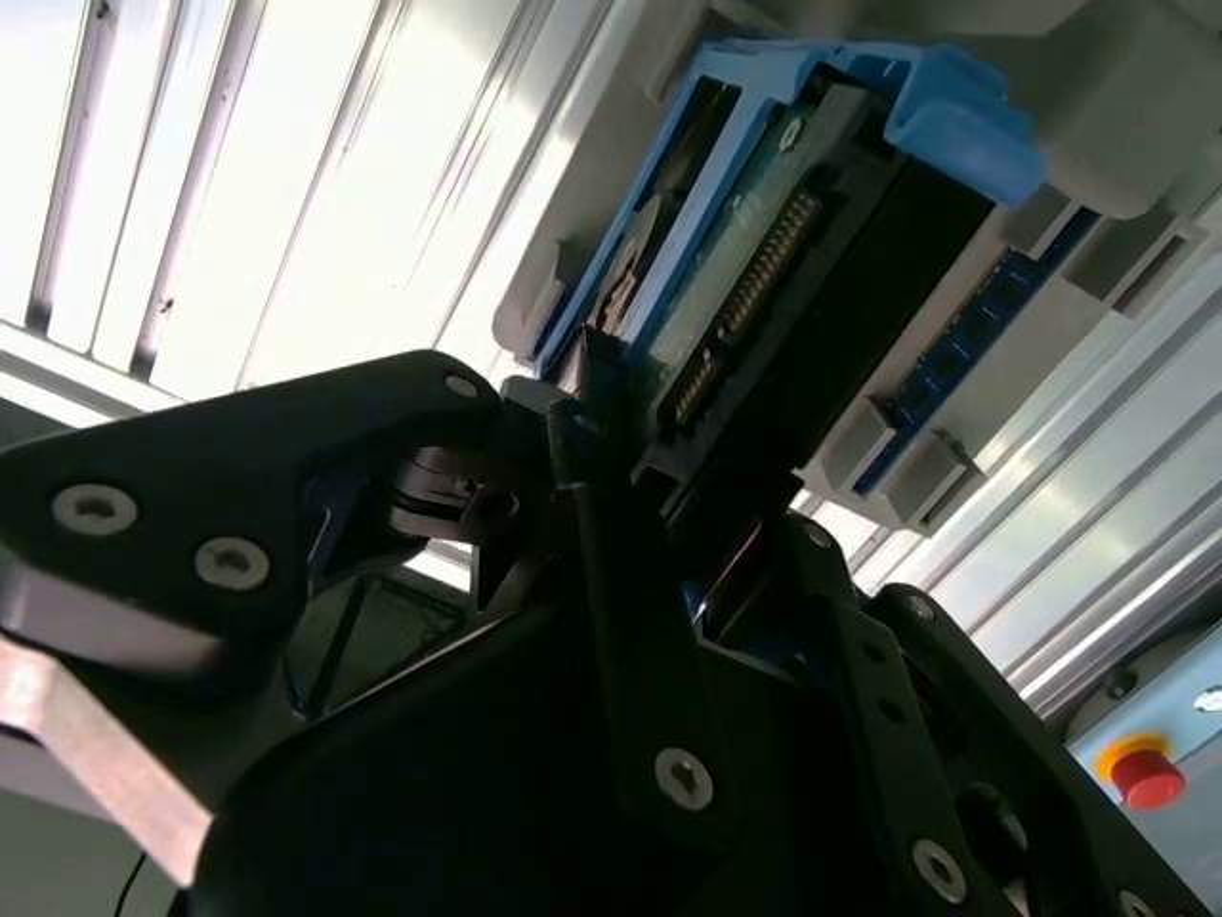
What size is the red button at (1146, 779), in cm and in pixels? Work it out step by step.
Actual span ≈ 2.8 cm
Endpoints: (1122, 793), (1174, 764)
Apparent span = √((1174 - 1122)² + (793 - 764)²) = 60 px
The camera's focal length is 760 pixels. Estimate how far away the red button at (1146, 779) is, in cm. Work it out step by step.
Distance = focal length · actual span / apparent span = 760 · 2.8 / 60 = 35.5 cm
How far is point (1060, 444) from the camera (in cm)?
33.2
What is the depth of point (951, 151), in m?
0.088
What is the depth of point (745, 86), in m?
0.143
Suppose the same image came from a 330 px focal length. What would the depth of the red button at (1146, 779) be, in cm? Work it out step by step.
Distance = focal length · actual span / apparent span = 330 · 2.8 / 60 = 15.4 cm
